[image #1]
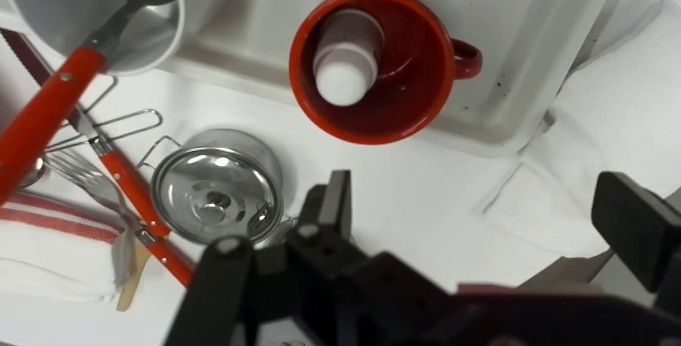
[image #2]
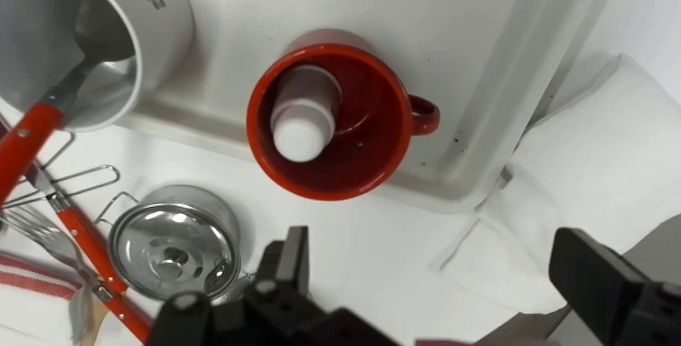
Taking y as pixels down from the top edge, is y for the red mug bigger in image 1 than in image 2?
no
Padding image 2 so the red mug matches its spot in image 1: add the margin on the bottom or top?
bottom
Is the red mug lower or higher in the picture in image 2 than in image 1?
lower
